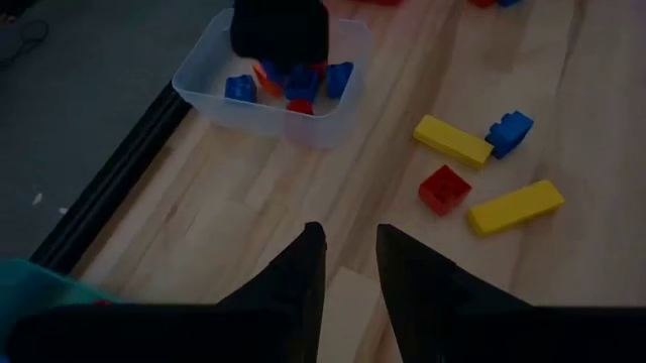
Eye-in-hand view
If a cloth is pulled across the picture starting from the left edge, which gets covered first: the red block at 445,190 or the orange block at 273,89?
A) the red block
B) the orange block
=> B
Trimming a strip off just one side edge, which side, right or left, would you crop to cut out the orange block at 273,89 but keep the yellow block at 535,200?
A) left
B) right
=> A
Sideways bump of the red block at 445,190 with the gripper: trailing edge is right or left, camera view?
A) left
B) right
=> A
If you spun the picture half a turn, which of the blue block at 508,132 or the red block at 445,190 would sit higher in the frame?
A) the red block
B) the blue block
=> A
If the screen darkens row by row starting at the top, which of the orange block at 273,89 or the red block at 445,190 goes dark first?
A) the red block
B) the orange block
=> B
